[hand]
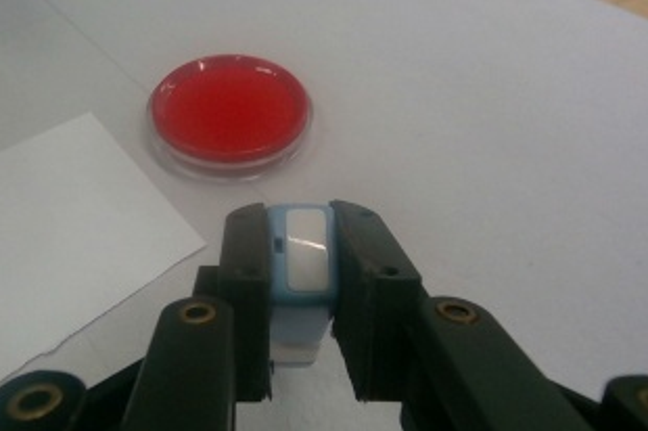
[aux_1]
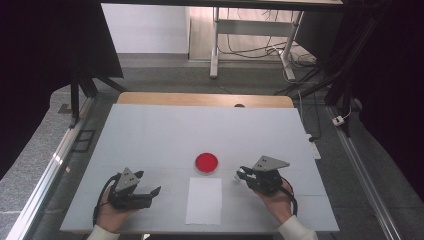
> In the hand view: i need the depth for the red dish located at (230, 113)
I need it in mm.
It's 218 mm away.
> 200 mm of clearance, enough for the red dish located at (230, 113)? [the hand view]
Yes
